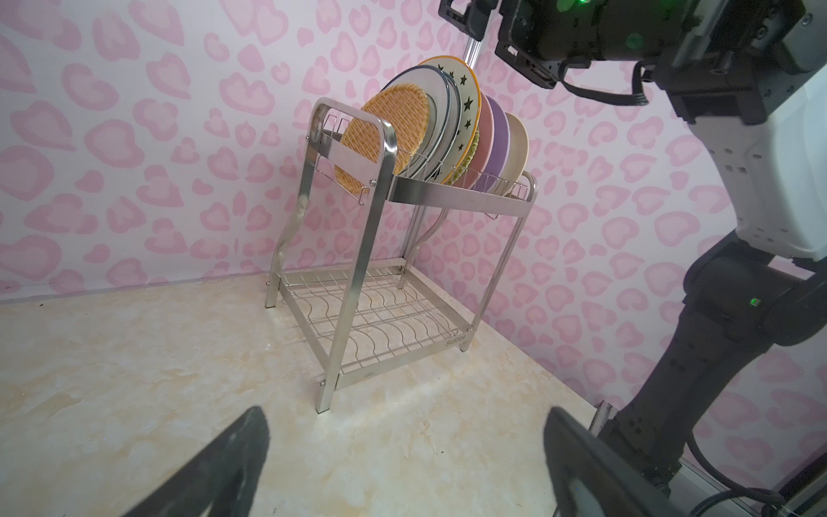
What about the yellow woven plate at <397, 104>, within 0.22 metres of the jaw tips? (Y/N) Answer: N
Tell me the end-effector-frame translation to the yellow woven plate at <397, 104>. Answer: left: 0.009 metres, then up: 0.084 metres, then forward: 0.426 metres
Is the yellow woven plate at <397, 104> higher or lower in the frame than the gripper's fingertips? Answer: higher
